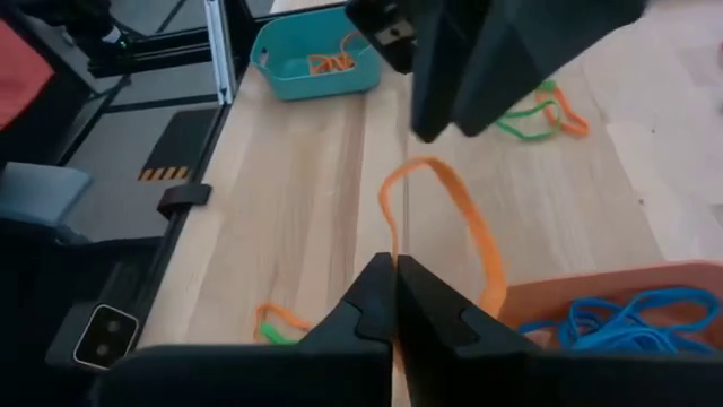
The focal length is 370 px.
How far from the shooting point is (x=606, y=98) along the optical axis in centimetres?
36.4

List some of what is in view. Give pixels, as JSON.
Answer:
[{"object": "orange rubber band", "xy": [444, 226]}]

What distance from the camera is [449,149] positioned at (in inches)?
14.38

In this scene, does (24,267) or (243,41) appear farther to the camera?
(24,267)

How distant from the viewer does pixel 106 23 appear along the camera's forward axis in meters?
0.56

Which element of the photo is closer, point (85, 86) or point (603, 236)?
point (603, 236)

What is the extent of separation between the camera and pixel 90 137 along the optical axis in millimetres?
1977

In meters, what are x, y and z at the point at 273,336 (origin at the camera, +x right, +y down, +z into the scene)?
(-0.070, 0.102, 0.286)

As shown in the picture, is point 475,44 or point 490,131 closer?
point 475,44

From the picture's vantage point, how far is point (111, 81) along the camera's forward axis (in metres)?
2.29

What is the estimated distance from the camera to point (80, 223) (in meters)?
1.60

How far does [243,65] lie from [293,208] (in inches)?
11.04

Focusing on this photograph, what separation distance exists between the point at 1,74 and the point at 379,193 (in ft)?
7.41

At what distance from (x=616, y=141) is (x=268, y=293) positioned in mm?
341

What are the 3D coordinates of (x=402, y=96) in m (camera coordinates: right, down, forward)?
(0.046, -0.126, 0.425)

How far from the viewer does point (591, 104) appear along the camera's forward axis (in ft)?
1.19

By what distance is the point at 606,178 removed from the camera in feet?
1.03

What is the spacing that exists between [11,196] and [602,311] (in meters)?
0.77
